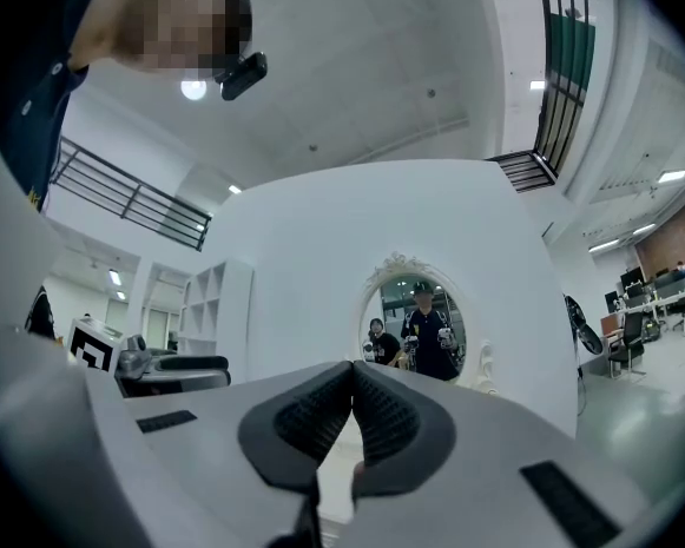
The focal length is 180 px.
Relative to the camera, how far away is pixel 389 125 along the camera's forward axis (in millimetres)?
3597

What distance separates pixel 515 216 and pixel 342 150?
490.4 cm

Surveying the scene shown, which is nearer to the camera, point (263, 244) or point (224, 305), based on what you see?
point (224, 305)

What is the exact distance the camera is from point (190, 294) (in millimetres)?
1597

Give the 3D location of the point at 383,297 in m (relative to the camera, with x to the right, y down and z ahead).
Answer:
(0.203, 0.117, 0.859)

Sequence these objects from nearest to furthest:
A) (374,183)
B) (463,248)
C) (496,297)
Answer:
(496,297), (463,248), (374,183)

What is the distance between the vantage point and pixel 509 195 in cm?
65.1

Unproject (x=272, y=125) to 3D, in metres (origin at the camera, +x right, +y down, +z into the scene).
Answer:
(-1.728, -3.570, 3.438)

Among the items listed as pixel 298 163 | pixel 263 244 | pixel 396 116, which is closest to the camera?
pixel 263 244

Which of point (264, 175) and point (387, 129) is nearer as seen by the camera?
point (387, 129)

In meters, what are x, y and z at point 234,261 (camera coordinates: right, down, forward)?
(-0.918, -0.108, 1.390)

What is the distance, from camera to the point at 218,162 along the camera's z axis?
3707 mm

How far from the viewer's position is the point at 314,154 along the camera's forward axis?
438.9cm

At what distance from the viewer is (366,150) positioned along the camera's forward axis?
4315 millimetres

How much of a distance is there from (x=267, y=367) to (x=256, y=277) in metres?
0.739

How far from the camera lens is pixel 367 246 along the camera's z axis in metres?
0.980

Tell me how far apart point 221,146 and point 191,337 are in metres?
4.599

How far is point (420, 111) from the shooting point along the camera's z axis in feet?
10.340

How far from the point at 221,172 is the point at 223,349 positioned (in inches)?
195.70

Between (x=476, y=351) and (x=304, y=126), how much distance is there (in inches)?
203.66

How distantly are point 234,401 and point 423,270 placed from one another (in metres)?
0.792

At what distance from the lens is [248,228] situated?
6.121 ft

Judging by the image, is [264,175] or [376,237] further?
[264,175]
